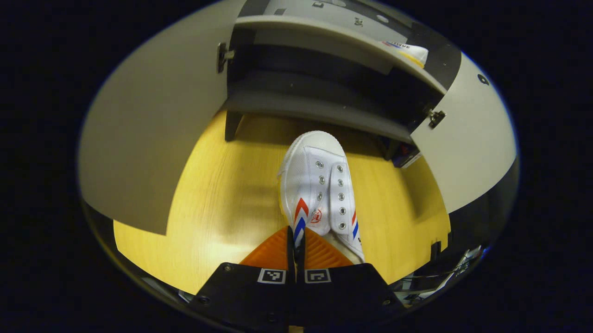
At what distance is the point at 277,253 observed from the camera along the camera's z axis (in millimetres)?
88

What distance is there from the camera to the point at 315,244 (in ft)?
0.330
